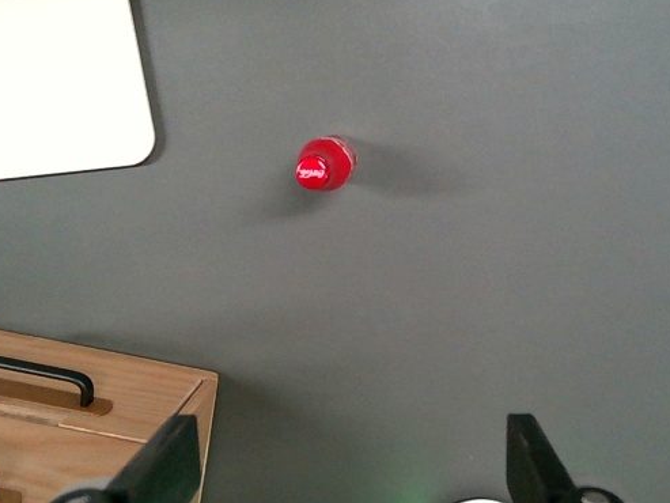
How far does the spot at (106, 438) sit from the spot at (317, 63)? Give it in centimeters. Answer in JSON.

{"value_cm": 43.0}

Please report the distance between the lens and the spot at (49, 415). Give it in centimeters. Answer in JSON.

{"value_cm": 51.9}

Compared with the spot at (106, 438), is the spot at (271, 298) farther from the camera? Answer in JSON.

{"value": true}

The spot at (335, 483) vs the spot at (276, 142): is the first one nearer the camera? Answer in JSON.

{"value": false}

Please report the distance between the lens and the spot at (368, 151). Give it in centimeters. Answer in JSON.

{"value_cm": 59.6}

